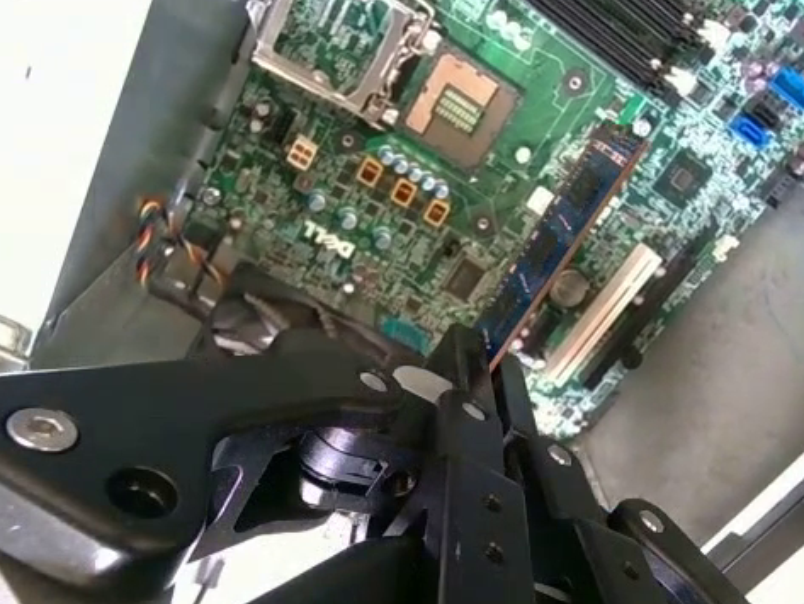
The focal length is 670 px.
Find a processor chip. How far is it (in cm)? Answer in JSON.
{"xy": [461, 108], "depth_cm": 30.3}
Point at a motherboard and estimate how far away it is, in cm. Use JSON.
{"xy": [526, 165], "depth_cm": 31.9}
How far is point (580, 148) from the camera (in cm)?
31.7
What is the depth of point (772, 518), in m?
0.241
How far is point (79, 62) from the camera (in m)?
0.160
